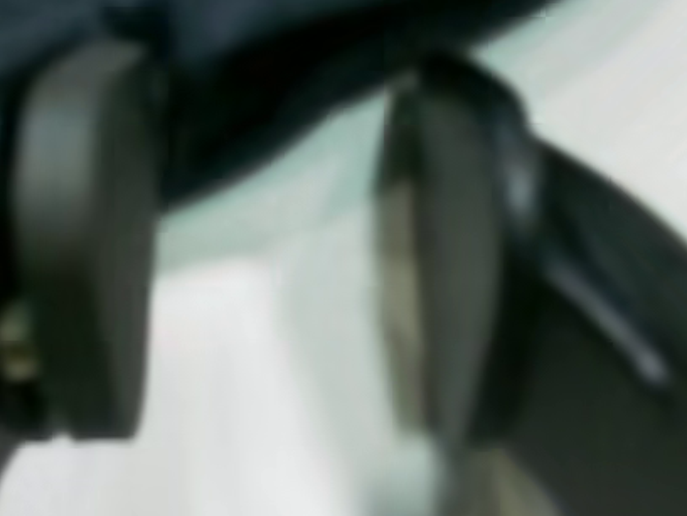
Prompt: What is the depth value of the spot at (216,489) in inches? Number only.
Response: 5.5

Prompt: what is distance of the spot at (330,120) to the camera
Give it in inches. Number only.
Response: 5.2

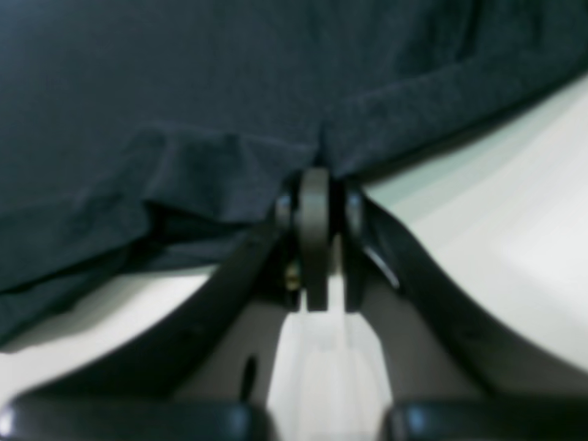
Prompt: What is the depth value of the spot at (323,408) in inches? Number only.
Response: 5.4

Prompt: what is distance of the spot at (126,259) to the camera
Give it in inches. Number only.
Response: 7.3

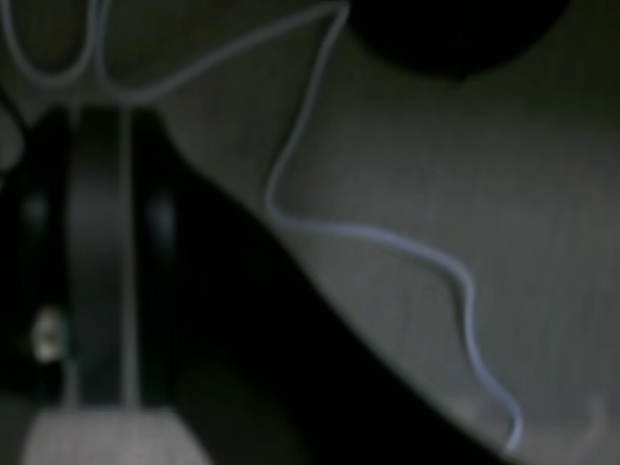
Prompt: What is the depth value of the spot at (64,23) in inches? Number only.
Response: 11.6

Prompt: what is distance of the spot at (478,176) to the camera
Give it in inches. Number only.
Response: 15.4

